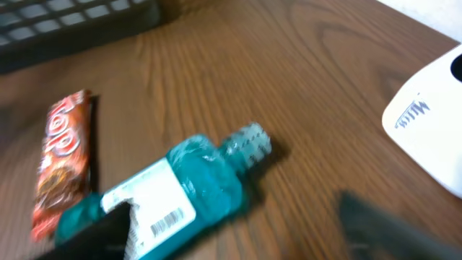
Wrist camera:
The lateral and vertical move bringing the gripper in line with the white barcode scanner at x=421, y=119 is 143 millimeters to the right and 6 millimeters up.
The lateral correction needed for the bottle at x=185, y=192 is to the left.
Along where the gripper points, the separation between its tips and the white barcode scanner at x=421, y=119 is 89 millimeters.
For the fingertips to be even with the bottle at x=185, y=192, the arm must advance 60 millimeters.
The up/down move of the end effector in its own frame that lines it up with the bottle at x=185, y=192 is 39 millimeters down.
